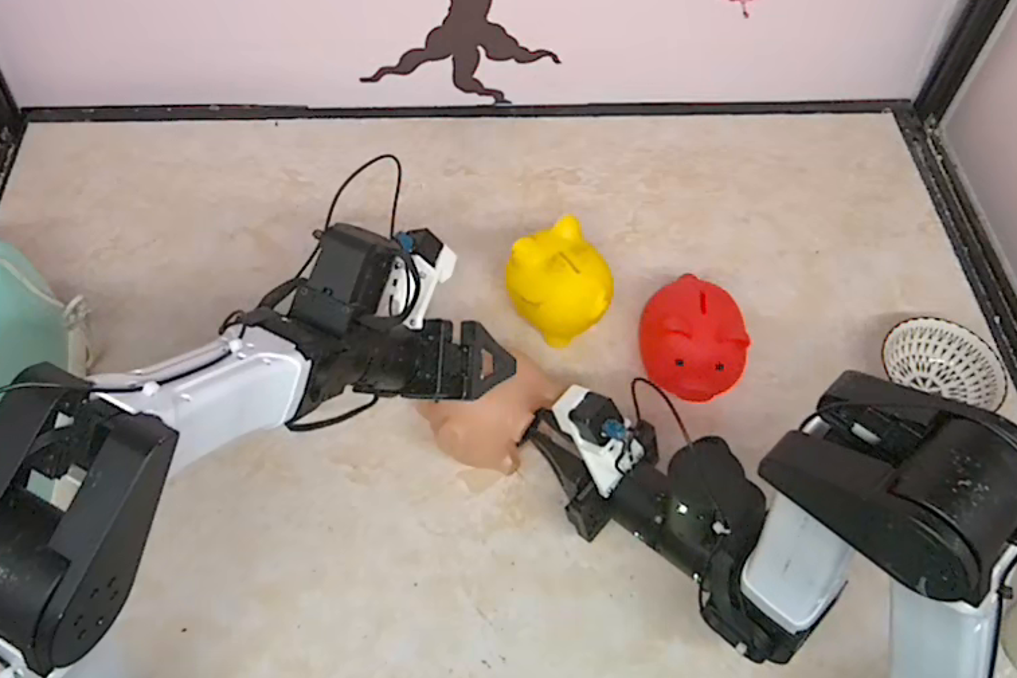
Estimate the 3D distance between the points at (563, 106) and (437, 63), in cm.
17.7
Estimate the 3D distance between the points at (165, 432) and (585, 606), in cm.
50.8
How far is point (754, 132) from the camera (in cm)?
122.8
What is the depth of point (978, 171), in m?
1.210
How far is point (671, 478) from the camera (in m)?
0.731
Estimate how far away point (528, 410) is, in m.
0.875
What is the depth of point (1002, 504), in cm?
51.3
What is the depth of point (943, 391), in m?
0.971
